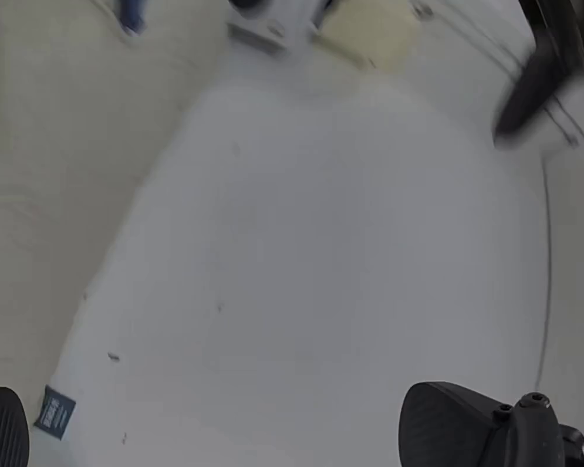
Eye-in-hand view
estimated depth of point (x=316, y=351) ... 1.3 metres
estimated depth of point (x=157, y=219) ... 1.2 metres
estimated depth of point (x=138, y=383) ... 1.0 metres
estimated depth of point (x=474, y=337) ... 1.7 metres
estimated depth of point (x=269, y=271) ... 1.3 metres
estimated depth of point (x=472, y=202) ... 1.9 metres
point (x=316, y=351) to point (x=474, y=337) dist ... 1.0 metres
